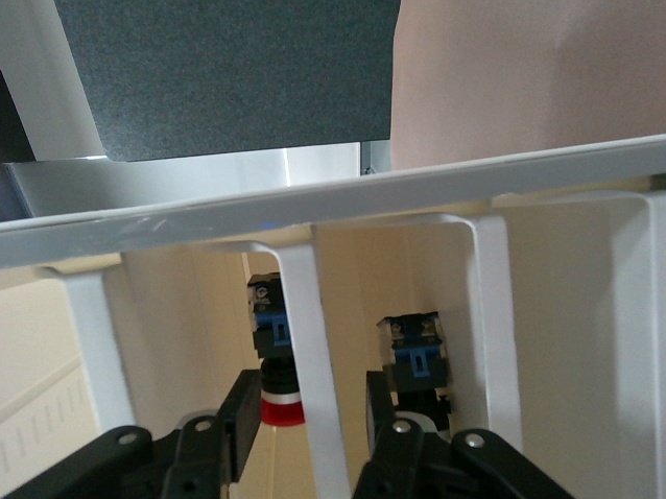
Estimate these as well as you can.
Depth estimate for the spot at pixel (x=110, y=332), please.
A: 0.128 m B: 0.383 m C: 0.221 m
A

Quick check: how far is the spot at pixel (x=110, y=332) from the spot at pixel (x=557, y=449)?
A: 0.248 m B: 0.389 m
A

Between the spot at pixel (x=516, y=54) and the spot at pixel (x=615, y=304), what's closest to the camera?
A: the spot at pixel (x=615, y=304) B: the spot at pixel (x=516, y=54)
A

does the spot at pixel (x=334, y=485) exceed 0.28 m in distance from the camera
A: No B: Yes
A

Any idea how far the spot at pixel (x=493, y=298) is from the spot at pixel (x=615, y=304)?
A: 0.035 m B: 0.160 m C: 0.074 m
C

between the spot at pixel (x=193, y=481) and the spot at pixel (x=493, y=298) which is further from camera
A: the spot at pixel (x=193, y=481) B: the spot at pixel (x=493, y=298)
B

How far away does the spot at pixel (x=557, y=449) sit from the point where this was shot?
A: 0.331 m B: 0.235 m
B

